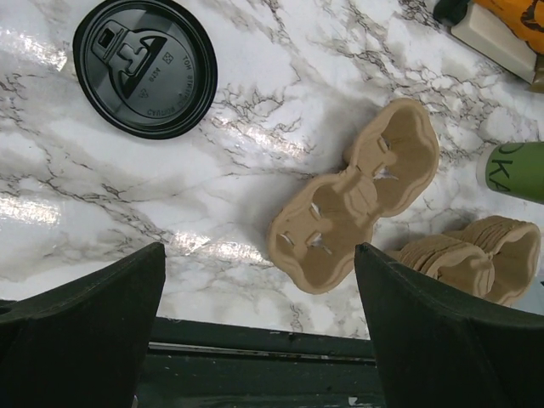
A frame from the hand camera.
Prompt: Is the gripper to the left of the black lid in the image? True or false?
Response: false

Prompt: How far is the fingertip position from the brown pulp cup carrier at (392, 159)?
Response: 27.9 centimeters

Prompt: Quick check: fingertips to the black lid, along the approach axis, how far?
Response: 14.3 centimeters

